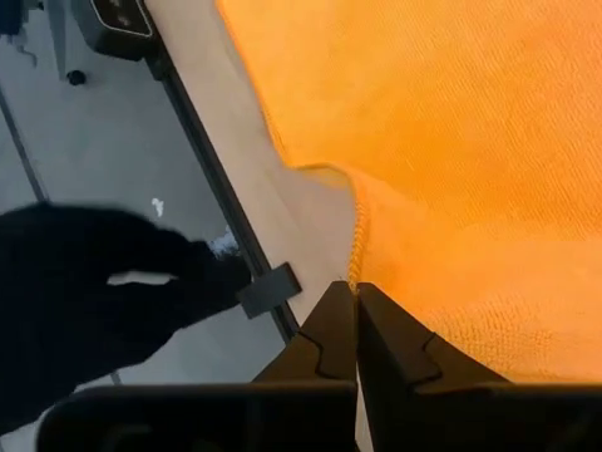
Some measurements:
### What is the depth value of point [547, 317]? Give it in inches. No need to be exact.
8 in.

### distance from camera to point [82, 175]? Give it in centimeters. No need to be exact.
Estimated at 172 cm.

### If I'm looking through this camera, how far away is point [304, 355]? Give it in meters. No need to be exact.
I'd estimate 0.07 m.

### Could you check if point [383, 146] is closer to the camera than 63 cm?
yes

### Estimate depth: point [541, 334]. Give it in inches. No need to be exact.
Close to 8 in.

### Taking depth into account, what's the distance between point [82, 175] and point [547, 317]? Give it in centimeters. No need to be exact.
Looks like 185 cm.

